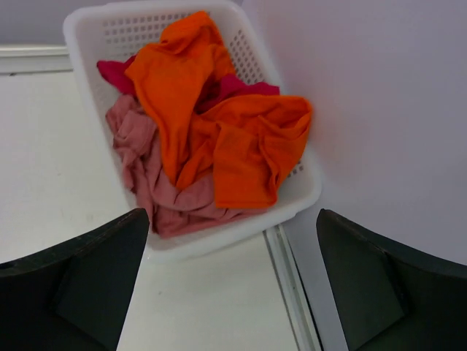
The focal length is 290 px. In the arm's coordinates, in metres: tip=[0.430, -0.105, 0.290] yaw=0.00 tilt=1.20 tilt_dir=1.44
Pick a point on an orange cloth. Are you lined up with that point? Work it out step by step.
Orange cloth: at (249, 140)
Going straight down, the gripper lands at: (183, 244)
Offset right in the image ≈ 0.079 m
Offset up in the image ≈ 0.134 m
Image right, in the arm's axes = (cos(yaw), sin(yaw)) = (cos(0.00), sin(0.00)) = (1.000, 0.000)
Image up, in the arm's axes = (-sin(yaw), cos(yaw)) = (0.000, 1.000)
Move = offset right × image right + offset up × image up = 0.079 × (1.000, 0.000) + 0.134 × (0.000, 1.000) = (0.079, 0.134) m
Goal = tip + move = (0.430, -0.105) + (0.079, 0.134) = (0.509, 0.029) m
Distance to move = √(0.079² + 0.134²) = 0.156 m
Lined up (within 0.02 m)? 0.156 ≥ 0.02, so no
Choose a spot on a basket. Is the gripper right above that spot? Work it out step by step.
Basket: at (111, 31)
Going straight down, the gripper lands at: (183, 244)
Offset right in the image ≈ -0.111 m
Offset up in the image ≈ 0.282 m
Image right, in the arm's axes = (cos(yaw), sin(yaw)) = (cos(0.00), sin(0.00)) = (1.000, 0.000)
Image up, in the arm's axes = (-sin(yaw), cos(yaw)) = (0.000, 1.000)
Move = offset right × image right + offset up × image up = -0.111 × (1.000, 0.000) + 0.282 × (0.000, 1.000) = (-0.111, 0.282) m
Goal = tip + move = (0.430, -0.105) + (-0.111, 0.282) = (0.319, 0.177) m
Distance to move = √((-0.111)² + 0.282²) = 0.303 m
Lined up (within 0.02 m)? 0.303 ≥ 0.02, so no
